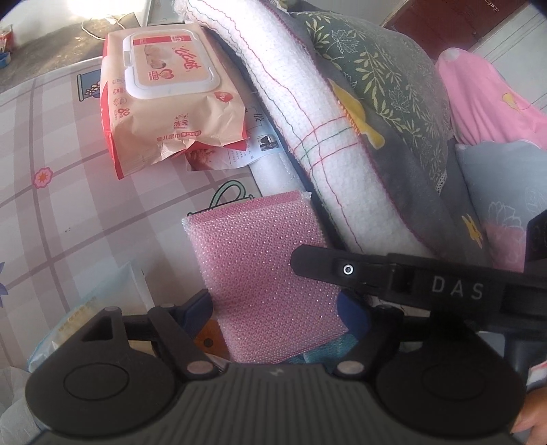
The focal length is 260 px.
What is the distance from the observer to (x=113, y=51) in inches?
6.01

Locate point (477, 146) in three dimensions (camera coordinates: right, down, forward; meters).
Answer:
(0.388, -0.170, 0.357)

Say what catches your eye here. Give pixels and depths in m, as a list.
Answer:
- checked worktop (68, 212): 0.153 m
- pink sponge (263, 274): 0.148 m

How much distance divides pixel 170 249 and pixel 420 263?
16.5 cm

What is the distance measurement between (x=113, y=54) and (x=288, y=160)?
0.648ft

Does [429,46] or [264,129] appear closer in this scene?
[264,129]

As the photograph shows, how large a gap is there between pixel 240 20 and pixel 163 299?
0.264m

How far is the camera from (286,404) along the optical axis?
0.048 meters

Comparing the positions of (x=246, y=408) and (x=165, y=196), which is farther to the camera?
(x=165, y=196)

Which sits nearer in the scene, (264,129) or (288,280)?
(288,280)

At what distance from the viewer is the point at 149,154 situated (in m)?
0.168

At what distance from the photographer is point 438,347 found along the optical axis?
0.203 feet

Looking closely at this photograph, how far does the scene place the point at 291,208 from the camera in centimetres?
16.2

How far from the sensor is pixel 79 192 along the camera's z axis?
0.162m

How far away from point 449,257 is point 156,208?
0.807 feet

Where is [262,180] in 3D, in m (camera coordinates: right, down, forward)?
(-0.012, -0.049, 0.226)

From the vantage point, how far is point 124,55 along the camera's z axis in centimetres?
15.4

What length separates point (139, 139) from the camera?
156mm
